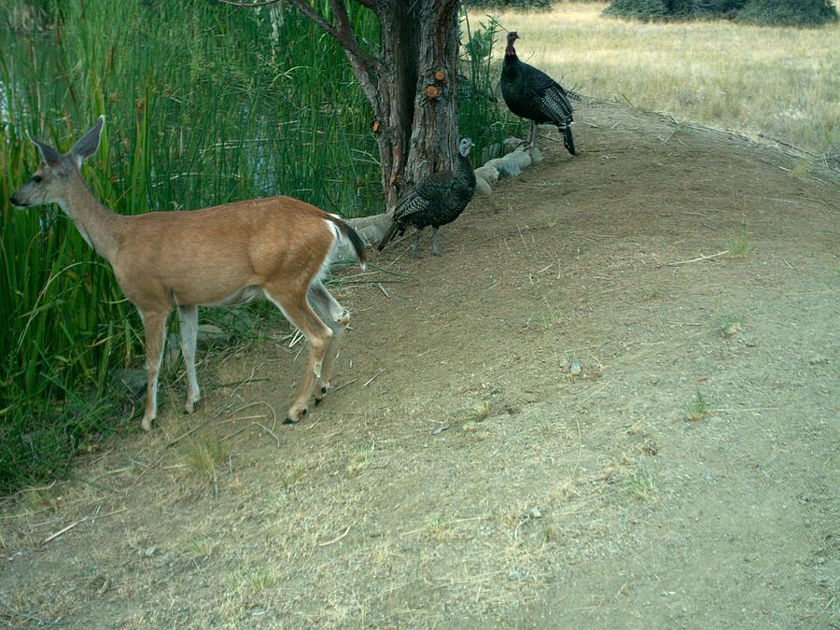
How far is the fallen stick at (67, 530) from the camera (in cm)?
444.9
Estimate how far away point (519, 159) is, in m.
8.352
